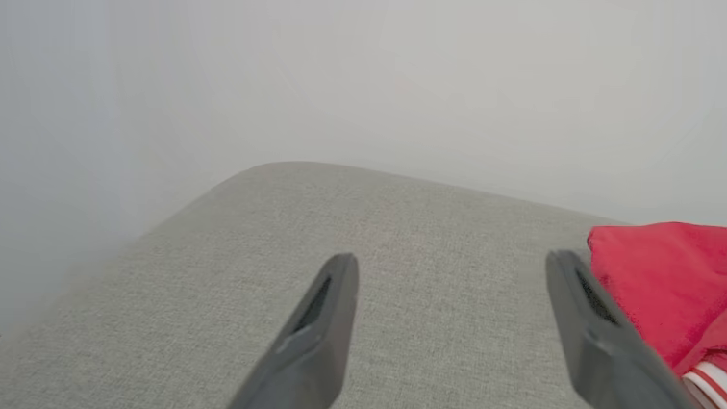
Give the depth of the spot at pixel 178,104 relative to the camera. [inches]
30.3

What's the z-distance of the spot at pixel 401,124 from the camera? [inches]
26.6

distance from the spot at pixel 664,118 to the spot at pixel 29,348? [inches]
26.7

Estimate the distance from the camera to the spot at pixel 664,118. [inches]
22.3

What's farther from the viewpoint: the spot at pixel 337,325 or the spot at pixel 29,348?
spot at pixel 29,348

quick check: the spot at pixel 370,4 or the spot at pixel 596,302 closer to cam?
spot at pixel 596,302

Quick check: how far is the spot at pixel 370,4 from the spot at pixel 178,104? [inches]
13.4

